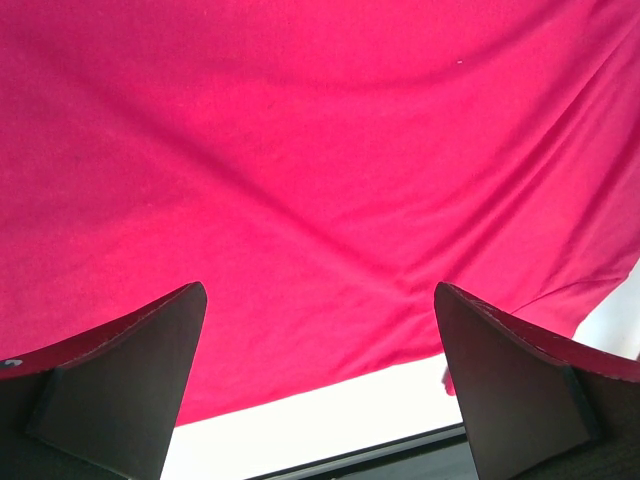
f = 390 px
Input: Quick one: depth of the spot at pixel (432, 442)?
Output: about 457 mm
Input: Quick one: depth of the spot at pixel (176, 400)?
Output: about 123 mm
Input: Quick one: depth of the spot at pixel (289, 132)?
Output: about 239 mm
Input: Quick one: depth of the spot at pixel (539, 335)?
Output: about 92 mm
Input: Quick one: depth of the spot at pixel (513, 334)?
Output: about 92 mm
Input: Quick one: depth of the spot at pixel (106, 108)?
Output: about 203 mm
